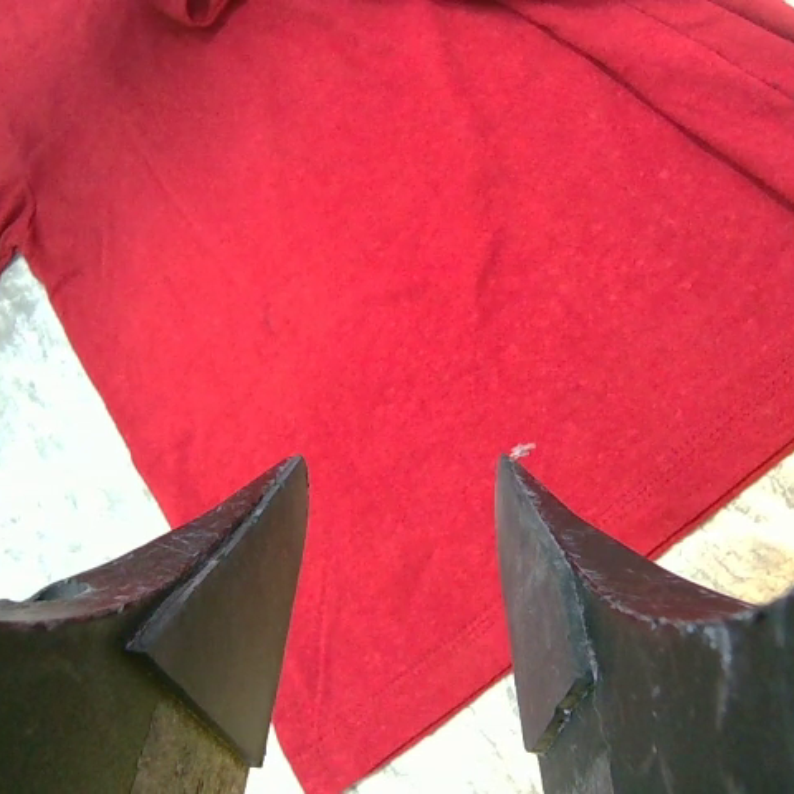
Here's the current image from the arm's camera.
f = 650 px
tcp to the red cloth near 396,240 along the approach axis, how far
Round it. Still 19 cm.
